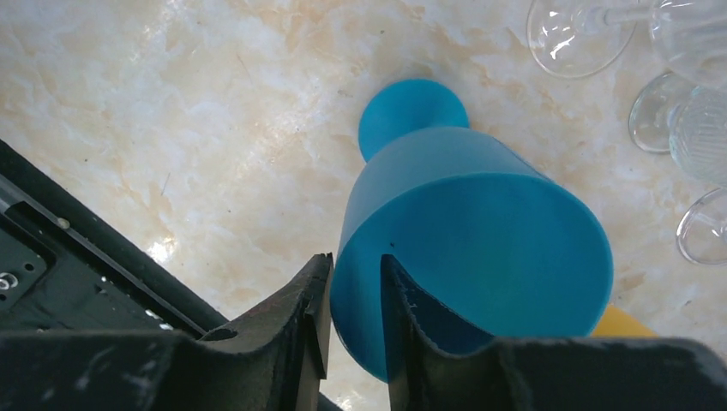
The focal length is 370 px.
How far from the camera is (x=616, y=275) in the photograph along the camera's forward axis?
301 millimetres

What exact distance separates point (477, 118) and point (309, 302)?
0.667 ft

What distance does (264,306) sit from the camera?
0.296 feet

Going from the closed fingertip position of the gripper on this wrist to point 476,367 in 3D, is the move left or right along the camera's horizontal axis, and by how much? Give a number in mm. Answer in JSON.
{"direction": "right", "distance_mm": 16}

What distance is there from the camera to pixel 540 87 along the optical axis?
24.6cm

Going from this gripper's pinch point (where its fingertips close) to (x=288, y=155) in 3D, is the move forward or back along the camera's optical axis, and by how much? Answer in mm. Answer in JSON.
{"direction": "forward", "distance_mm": 113}

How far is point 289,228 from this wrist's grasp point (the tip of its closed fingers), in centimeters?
14.5

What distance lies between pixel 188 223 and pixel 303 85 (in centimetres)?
13.7

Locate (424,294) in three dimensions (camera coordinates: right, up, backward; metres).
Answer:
(0.016, -0.023, -0.099)

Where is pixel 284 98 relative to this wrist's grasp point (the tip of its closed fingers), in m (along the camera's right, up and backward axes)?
(-0.049, 0.094, -0.099)

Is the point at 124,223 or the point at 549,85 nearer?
the point at 549,85

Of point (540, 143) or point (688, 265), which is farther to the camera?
point (688, 265)

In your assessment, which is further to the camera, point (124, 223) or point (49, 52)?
point (124, 223)

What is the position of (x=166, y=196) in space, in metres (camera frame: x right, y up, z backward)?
(-0.146, 0.009, -0.274)

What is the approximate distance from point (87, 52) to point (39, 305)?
8.39 inches

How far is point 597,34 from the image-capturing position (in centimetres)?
23.4

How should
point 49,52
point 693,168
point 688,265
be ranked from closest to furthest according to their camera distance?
point 49,52, point 693,168, point 688,265

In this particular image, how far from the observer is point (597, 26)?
23.3cm

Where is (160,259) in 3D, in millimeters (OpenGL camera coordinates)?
(-162, -41, -293)

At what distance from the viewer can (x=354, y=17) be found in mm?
230

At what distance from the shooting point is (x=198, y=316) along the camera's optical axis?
1.041 feet

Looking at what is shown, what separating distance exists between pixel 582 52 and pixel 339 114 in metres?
0.16

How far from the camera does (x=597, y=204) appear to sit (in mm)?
278

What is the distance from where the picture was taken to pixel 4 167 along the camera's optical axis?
0.895 ft

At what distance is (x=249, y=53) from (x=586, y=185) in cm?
25.5

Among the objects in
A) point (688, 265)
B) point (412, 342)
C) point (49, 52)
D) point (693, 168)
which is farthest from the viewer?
point (688, 265)

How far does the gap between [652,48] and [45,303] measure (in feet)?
1.61
